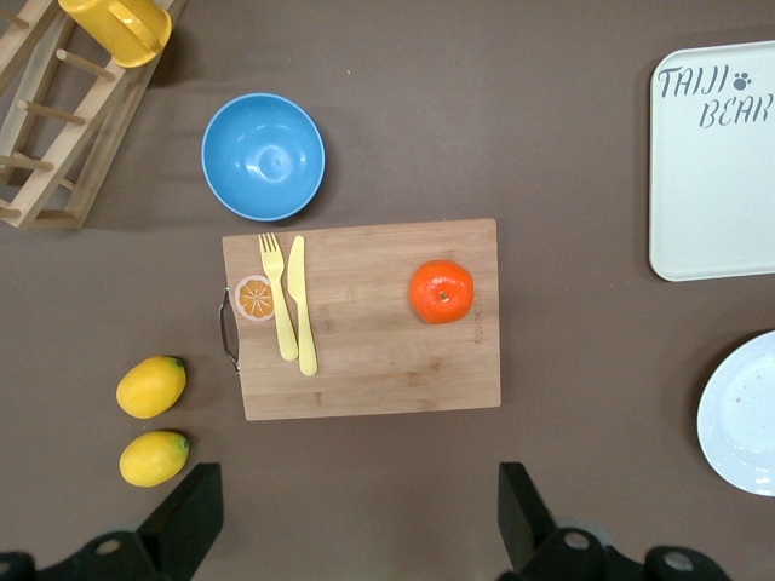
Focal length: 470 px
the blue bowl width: 13.3 cm.
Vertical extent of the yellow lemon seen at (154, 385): 5.8 cm.
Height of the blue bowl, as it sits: 4.9 cm.
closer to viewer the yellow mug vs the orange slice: The yellow mug.
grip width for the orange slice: 4.6 cm.
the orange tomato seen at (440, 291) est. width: 7.0 cm.
